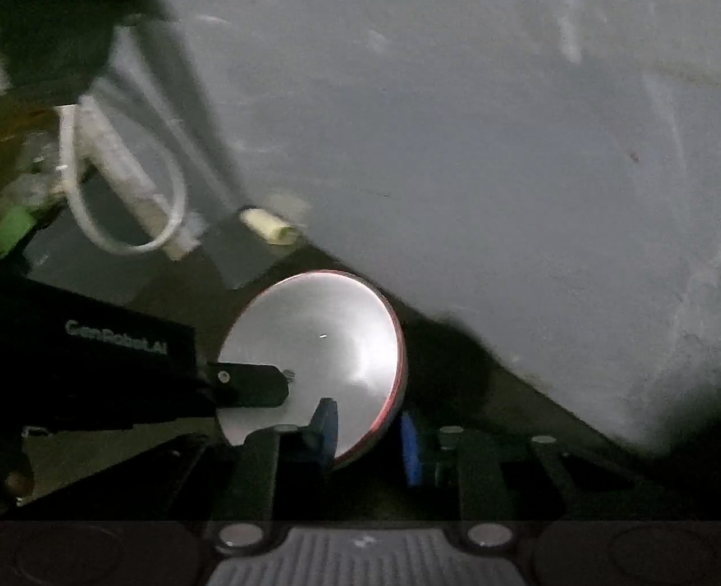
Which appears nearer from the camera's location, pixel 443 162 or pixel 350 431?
pixel 443 162

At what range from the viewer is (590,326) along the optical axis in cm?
11.3

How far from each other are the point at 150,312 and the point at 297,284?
339 millimetres

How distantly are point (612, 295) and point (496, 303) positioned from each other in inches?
2.52

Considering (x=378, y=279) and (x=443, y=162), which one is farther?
(x=378, y=279)

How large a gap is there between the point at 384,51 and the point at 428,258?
101mm

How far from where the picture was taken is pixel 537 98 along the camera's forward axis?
74 millimetres

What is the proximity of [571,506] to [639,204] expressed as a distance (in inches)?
2.30

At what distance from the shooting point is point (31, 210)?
4.632 feet

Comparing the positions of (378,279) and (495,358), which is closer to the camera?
(495,358)

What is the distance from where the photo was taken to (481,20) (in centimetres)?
6.9

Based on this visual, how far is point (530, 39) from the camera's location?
0.210ft

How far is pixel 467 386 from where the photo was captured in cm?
19.2

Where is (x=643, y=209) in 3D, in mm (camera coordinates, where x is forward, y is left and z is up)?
(70, -56, 17)

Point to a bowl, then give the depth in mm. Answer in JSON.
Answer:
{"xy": [326, 335], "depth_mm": 174}

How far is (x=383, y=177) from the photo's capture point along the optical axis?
0.164 metres

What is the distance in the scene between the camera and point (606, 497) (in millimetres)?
59

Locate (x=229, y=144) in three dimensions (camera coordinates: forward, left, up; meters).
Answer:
(0.369, 0.123, 0.140)
